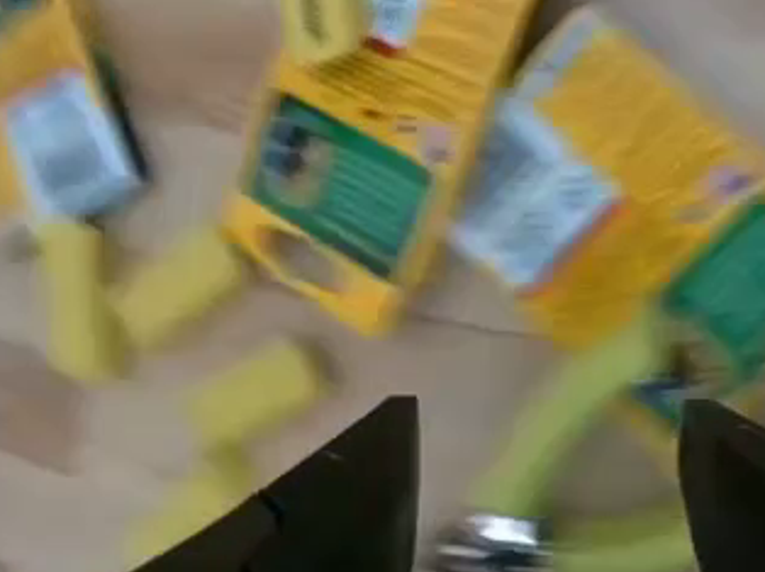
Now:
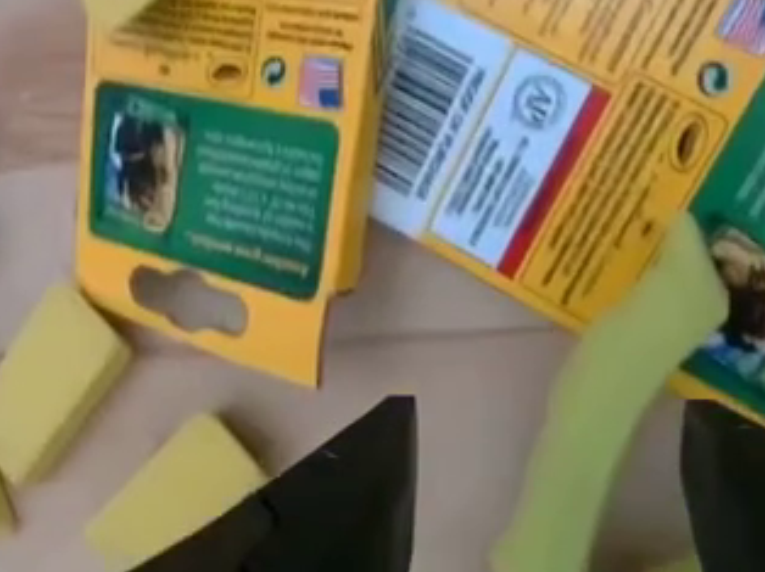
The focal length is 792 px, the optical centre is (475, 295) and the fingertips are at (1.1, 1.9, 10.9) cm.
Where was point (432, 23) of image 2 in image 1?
[518, 122]
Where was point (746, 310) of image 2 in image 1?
[684, 366]
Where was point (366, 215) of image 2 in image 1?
[442, 236]
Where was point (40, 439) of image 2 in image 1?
[163, 323]
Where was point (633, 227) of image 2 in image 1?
[620, 292]
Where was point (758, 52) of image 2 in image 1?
[724, 204]
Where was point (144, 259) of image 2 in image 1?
[275, 221]
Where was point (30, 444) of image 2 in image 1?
[155, 325]
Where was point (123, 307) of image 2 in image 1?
[251, 249]
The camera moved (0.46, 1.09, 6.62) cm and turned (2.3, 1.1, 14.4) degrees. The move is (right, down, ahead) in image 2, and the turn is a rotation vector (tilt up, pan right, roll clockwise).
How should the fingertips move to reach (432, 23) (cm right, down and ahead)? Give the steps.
Same point in image 1: (518, 122)
Lens distortion: small
With the camera's turn undone = (518, 122) rotated by (-2.3, -1.1, -14.4) degrees = (463, 151)
Disparity in y = 151 - 23 = 128 px
Pixels from centre = 151 - 295 = -144 px
Depth = (focal length · move down - pixels from centre · move ahead) / disparity = (792 · 1.09 - (-144) · 6.62) / 128 = (863.28 - (-953.28)) / 128 = 1816.56 / 128 = 14.2 cm
Right of the camera = (x - centre x) · depth / focal length = (432 - 475) · 14.2 / 792 = -0.8 cm
Down from the camera = (y - centre y) · depth / focal length = (23 - 295) · 14.2 / 792 = -4.9 cm
Offset = (right, down, depth) - fingertips = (-0.8, -4.9, 14.2) - (1.1, 1.9, 10.9) = (-1.9, -6.8, 3.3) cm
Would the fingertips close on that exact spot? no
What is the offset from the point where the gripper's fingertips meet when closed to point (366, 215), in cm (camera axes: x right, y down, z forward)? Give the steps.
Same point in image 1: (442, 236)
Lens distortion: small
With the camera's turn undone = (442, 236) rotated by (-2.3, -1.1, -14.4) degrees = (417, 279)
Disparity in y = 279 - 215 = 64 px
Pixels from centre = 279 - 295 = -16 px
Depth = (focal length · move down - pixels from centre · move ahead) / disparity = (792 · 1.09 - (-16) · 6.62) / 64 = (863.28 - (-105.92)) / 64 = 969.2 / 64 = 15.1 cm
Right of the camera = (x - centre x) · depth / focal length = (366 - 475) · 15.1 / 792 = -2.1 cm
Down from the camera = (y - centre y) · depth / focal length = (215 - 295) · 15.1 / 792 = -1.5 cm
Offset = (right, down, depth) - fingertips = (-2.1, -1.5, 15.1) - (1.1, 1.9, 10.9) = (-3.2, -3.4, 4.2) cm
Would the fingertips close on that exact spot? no
